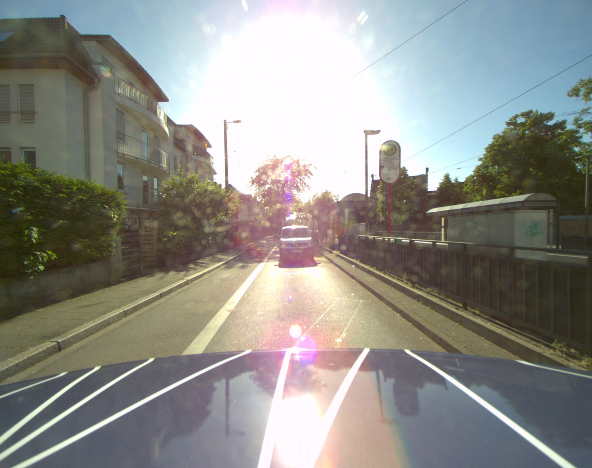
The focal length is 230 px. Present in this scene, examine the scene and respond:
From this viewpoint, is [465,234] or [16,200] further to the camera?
[16,200]

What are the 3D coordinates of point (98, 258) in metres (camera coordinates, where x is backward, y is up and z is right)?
(-5.43, -0.60, -4.83)

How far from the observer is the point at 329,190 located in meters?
65.2

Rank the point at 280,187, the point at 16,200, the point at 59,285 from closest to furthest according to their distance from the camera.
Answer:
the point at 16,200
the point at 59,285
the point at 280,187

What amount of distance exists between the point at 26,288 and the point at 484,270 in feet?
23.2

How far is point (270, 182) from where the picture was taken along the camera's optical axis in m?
47.1

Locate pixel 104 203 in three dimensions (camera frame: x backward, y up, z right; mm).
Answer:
(-5573, 769, -4794)

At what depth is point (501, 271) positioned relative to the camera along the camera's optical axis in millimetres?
2802

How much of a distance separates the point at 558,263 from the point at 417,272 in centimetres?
1065

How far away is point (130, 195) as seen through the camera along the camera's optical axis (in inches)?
499

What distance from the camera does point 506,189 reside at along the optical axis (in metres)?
34.1

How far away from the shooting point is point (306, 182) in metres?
43.3

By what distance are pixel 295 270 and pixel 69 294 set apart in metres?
6.78

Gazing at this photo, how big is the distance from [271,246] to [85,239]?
677 inches

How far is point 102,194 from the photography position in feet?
18.4

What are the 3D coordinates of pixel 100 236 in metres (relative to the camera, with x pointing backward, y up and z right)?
(-5.47, -0.06, -4.81)

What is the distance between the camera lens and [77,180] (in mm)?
10314

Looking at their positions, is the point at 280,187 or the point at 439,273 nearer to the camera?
the point at 439,273

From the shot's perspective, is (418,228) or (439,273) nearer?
(439,273)

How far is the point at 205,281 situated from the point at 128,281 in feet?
7.39

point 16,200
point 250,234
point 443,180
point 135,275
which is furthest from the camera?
point 443,180

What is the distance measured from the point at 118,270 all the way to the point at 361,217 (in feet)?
198

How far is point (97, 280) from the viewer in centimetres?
550
